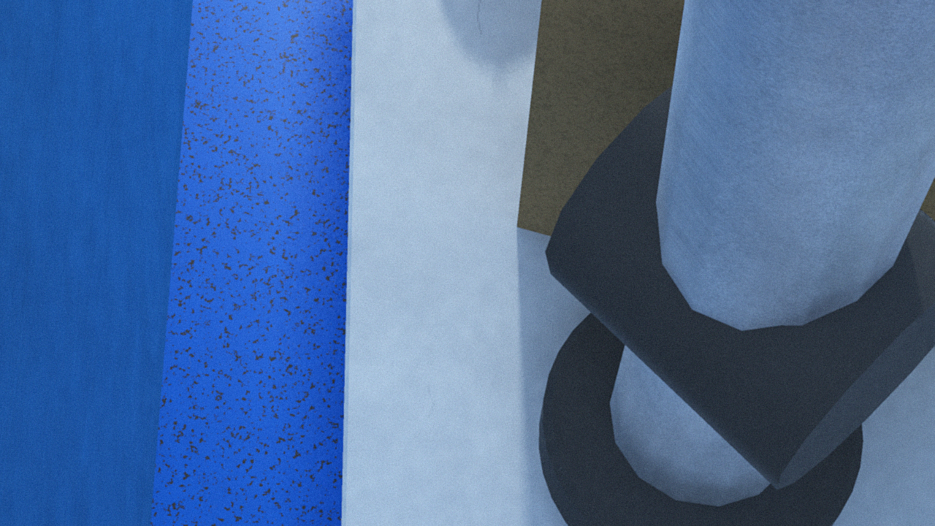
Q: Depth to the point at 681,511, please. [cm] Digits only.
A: 69.1
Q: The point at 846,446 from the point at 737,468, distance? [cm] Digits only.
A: 7.8
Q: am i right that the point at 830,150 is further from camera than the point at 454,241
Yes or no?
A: no
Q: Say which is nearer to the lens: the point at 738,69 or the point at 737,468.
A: point at 738,69
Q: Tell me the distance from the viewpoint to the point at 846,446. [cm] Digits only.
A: 70.7
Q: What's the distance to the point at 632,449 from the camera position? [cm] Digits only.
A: 68.8
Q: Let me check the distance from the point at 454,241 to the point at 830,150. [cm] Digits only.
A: 37.6
